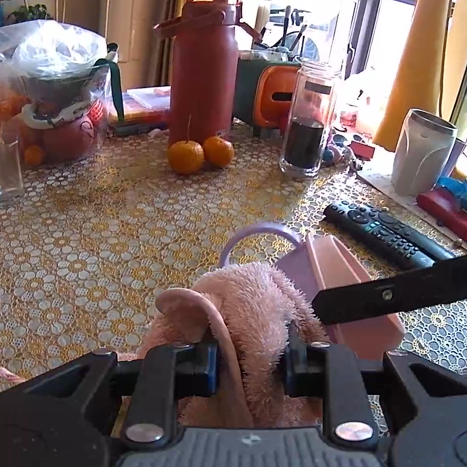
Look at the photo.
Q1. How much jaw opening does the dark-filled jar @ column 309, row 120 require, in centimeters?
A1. 6.1cm

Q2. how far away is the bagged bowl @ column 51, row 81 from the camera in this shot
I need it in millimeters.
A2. 392mm or so.

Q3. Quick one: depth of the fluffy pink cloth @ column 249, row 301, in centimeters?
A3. That's 12.9cm.

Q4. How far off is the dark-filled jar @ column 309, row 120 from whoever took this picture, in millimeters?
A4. 493mm from the camera.

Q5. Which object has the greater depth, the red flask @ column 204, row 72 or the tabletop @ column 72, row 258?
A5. The red flask is the more distant one.

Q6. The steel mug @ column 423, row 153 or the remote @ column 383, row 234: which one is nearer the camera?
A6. It's the remote.

